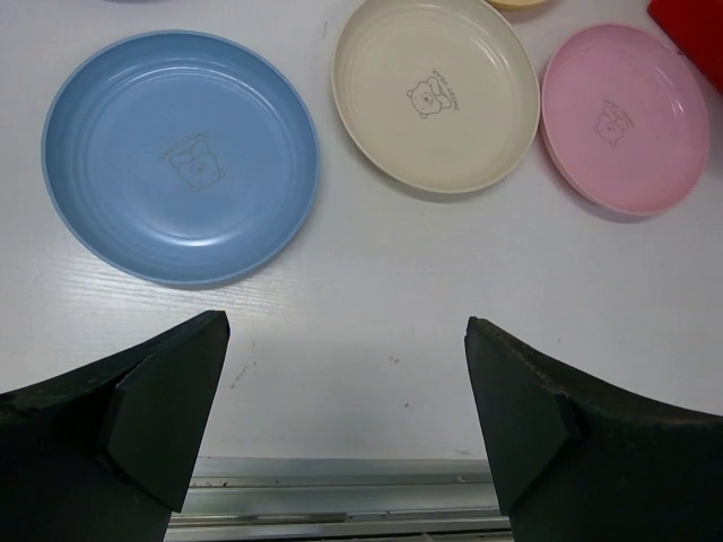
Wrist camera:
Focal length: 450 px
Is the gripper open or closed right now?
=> The gripper is open, with its two fingers spread apart.
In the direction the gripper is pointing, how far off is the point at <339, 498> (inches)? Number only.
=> 0.3
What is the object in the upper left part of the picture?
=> A round blue plate
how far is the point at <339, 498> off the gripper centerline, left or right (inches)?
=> 0.5 left
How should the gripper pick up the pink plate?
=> Pinch it by the rim
